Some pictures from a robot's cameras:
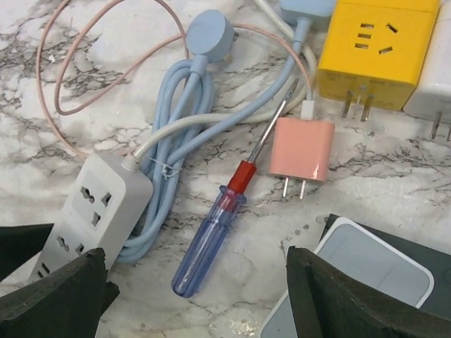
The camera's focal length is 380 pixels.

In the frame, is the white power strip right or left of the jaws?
Left.
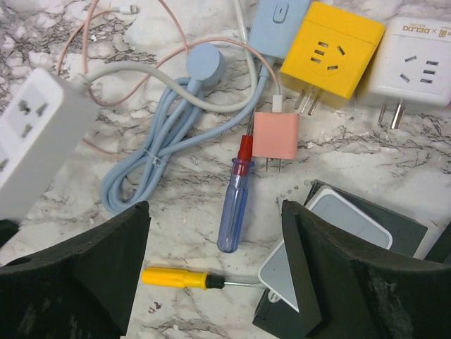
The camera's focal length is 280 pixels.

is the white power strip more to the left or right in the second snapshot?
Left.
